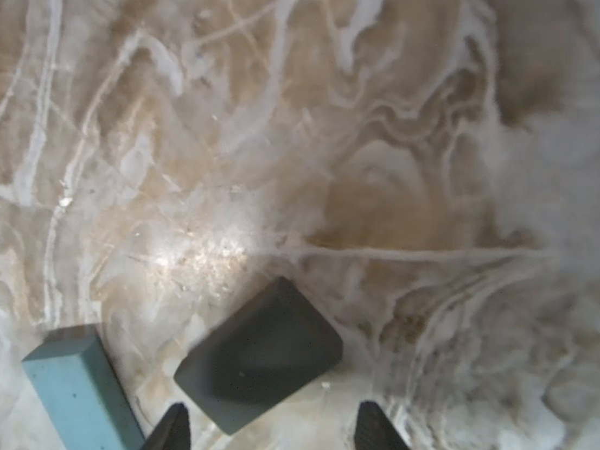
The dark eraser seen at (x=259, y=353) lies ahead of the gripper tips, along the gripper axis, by 0.010 m.
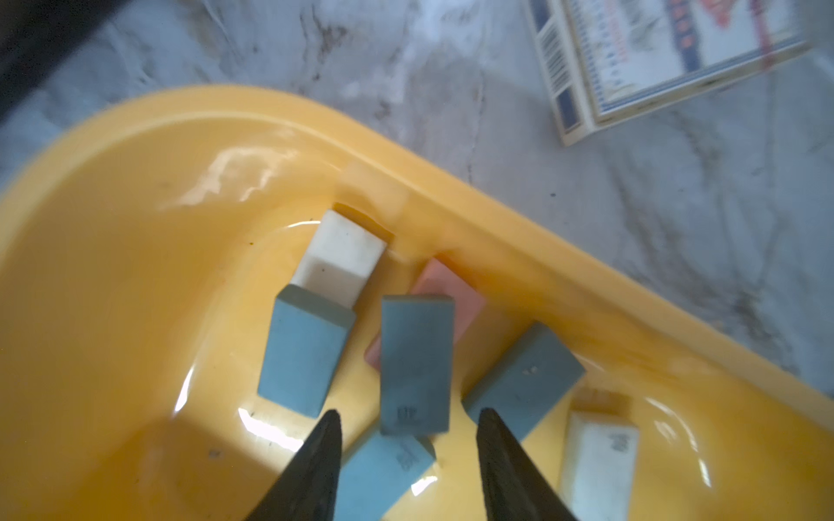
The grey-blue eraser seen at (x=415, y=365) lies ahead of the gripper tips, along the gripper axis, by 0.010 m.
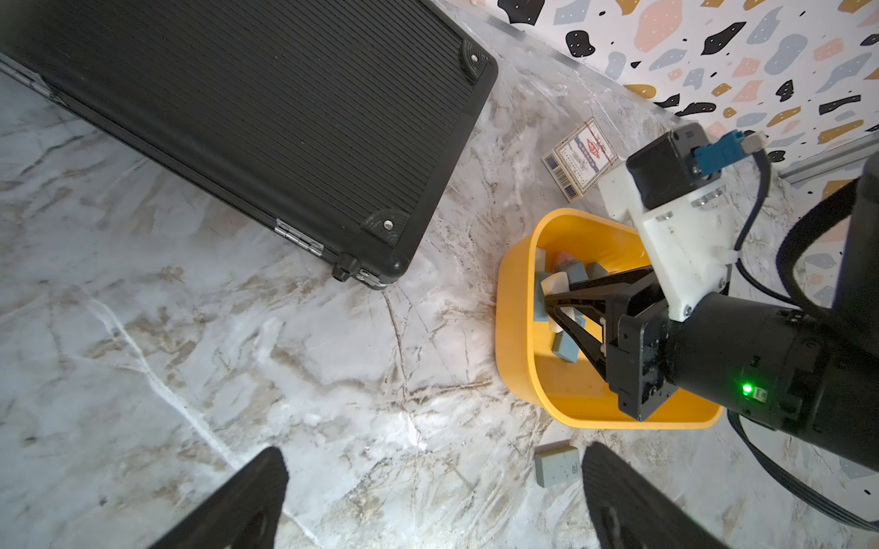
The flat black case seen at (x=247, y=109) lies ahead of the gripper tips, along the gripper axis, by 0.141 m.
